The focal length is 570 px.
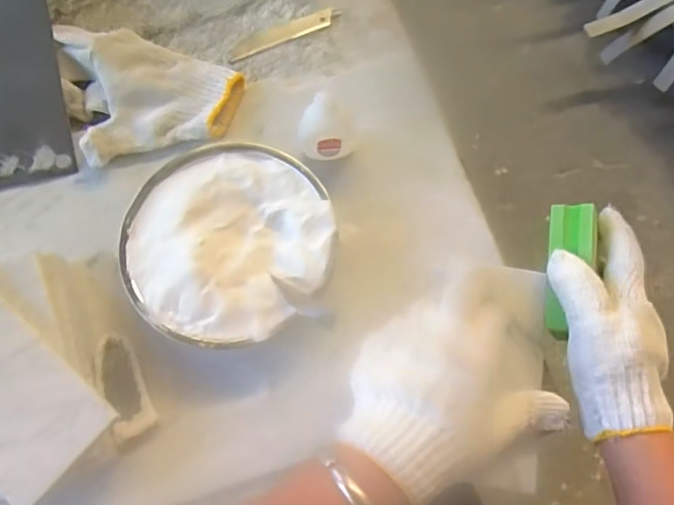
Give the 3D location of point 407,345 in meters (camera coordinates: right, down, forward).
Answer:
(0.043, 0.056, 0.341)

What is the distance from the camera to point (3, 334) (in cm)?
36.8

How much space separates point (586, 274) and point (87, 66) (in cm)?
41.5

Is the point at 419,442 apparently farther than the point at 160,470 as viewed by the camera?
No

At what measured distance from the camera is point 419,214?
431mm

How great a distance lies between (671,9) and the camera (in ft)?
3.916

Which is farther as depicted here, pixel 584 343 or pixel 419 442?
pixel 584 343

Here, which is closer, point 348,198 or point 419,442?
point 419,442

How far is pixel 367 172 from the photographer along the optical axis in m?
0.450

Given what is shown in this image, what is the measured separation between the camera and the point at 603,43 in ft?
4.391

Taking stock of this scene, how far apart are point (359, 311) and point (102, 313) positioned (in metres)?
0.189

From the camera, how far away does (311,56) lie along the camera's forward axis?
49.5 cm

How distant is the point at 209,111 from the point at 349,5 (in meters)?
0.172

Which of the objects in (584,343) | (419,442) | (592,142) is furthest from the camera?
(592,142)

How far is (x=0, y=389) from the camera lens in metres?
0.358

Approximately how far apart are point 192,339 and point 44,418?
0.097 m

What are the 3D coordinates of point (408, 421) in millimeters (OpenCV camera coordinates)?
(41, 96, 324)

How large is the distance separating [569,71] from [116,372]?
1.327m

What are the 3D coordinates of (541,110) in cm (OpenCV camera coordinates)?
(48.0, -33.4, 131.6)

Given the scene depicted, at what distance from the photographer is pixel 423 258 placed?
16.43 inches

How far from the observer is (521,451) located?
365mm

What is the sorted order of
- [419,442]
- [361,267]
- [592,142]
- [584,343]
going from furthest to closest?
[592,142]
[361,267]
[584,343]
[419,442]

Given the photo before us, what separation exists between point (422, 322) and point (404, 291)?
0.055m
